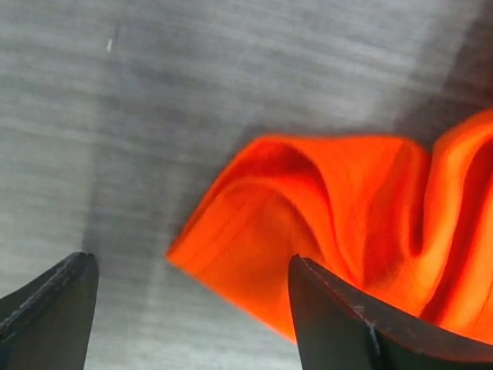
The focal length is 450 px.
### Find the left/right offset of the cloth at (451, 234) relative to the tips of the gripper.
I'd say 3.1 in right.

